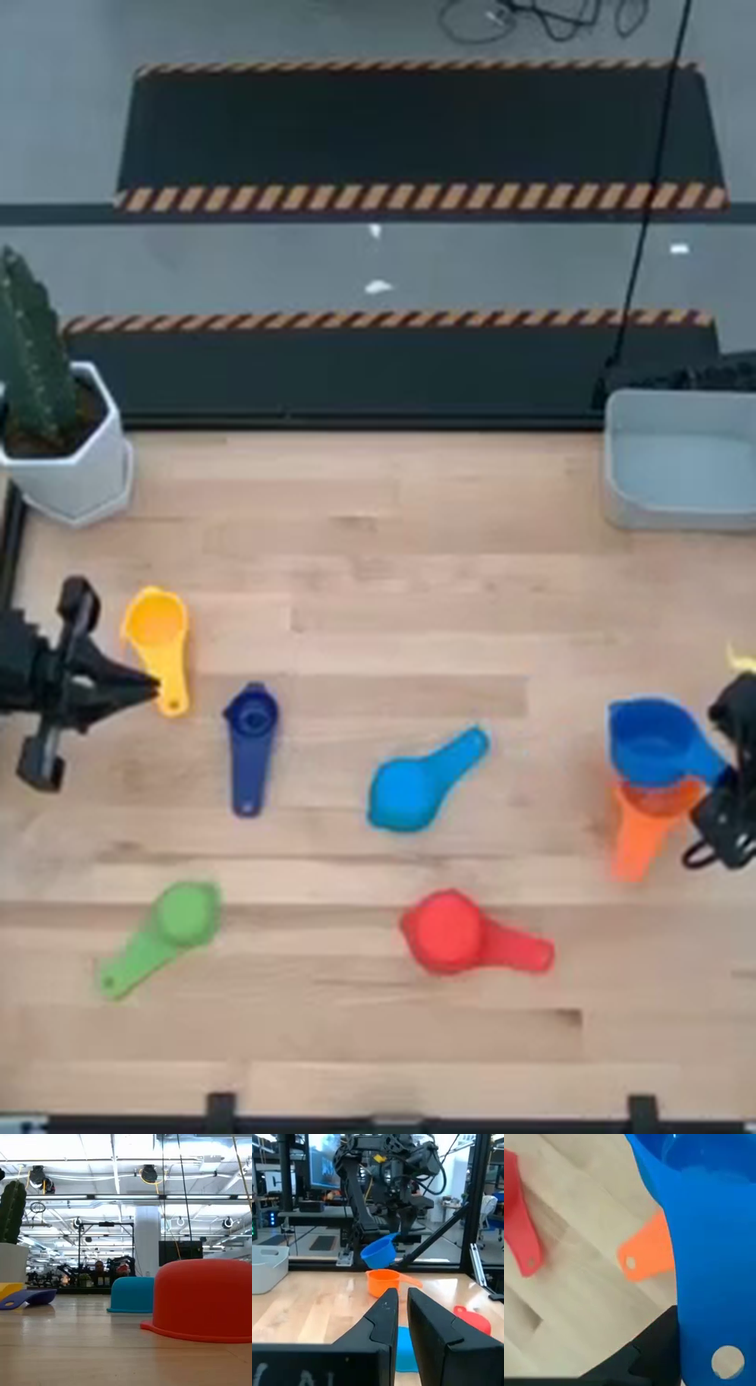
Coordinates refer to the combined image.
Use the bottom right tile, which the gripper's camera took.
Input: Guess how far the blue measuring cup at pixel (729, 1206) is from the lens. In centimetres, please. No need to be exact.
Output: Roughly 8 cm from the viewpoint.
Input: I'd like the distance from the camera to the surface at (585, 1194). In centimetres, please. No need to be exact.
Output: The camera is 28 cm from the surface at (585, 1194).
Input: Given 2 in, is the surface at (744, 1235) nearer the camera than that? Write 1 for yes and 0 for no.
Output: 0
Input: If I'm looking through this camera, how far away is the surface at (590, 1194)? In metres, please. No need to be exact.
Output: Close to 0.28 m.
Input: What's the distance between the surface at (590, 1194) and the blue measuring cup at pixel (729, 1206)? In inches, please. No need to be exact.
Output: My estimate is 8 in.
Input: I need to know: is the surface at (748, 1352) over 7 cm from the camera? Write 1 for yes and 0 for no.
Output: 1
